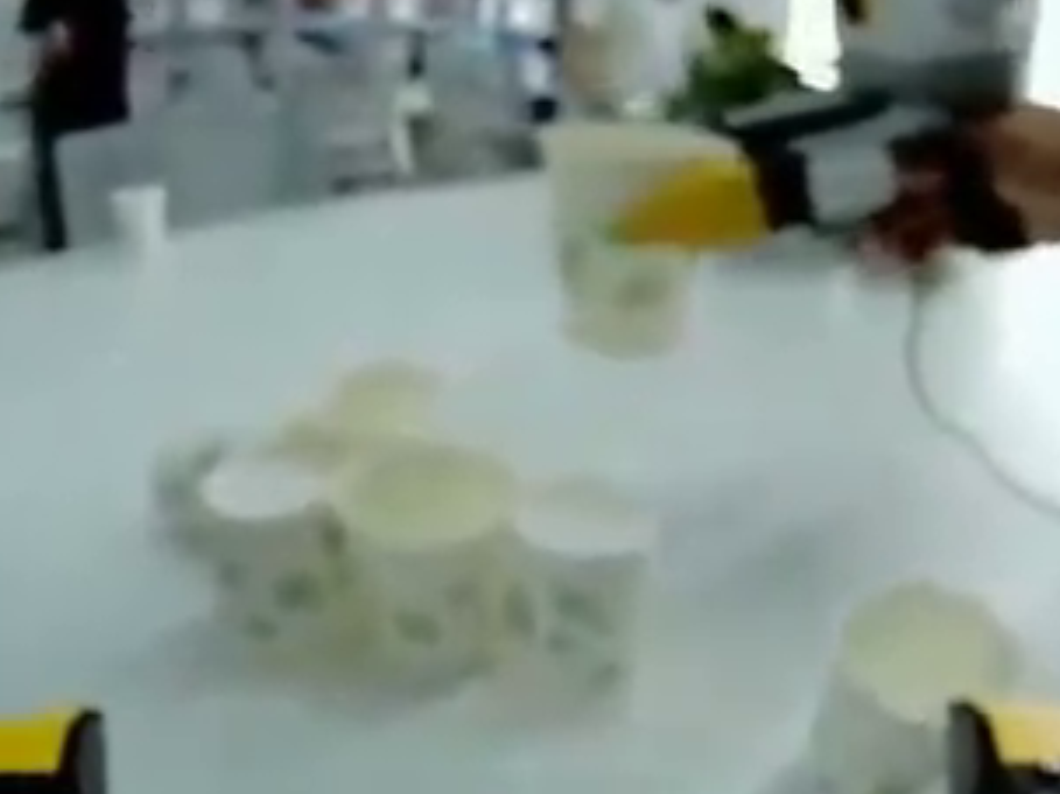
The paper cup at (418,501) measures 2.2in across.
The camera sees the paper cup at (418,501) at a depth of 11.3in.
The longest measurement of the paper cup at (418,501) is around 3.9in.
